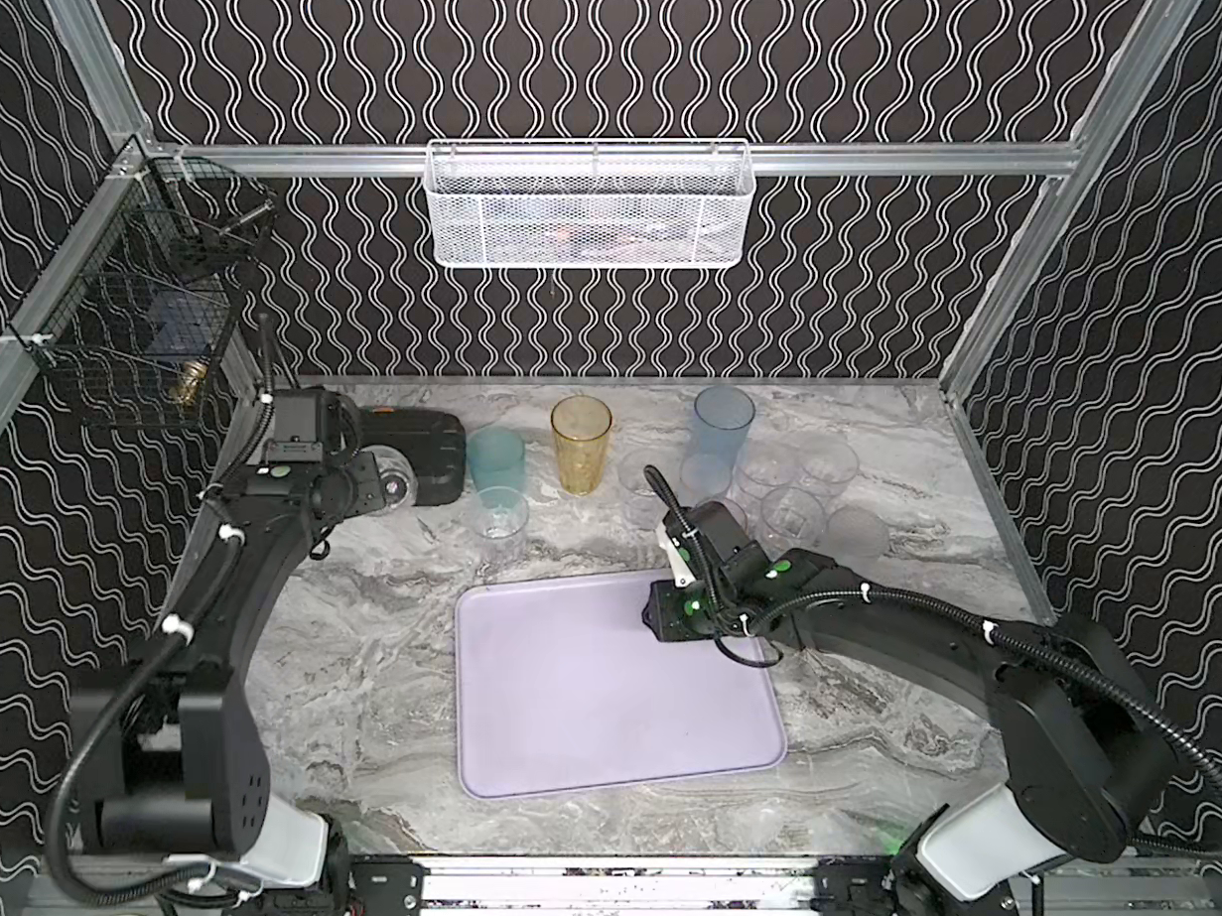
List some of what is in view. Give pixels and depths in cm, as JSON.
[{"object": "tall blue plastic cup", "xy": [723, 415], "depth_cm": 99.4}, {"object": "clear glass", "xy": [828, 461], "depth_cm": 107.0}, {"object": "tall yellow plastic cup", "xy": [582, 437], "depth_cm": 97.5}]
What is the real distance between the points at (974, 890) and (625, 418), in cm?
74.5
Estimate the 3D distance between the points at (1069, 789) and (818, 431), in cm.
76.6
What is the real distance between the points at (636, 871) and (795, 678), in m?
0.298
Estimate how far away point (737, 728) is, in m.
0.867
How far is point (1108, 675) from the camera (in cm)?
46.6
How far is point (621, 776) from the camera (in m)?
0.828
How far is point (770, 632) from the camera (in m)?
0.640
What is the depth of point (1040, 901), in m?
0.712
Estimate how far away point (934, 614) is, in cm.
54.0
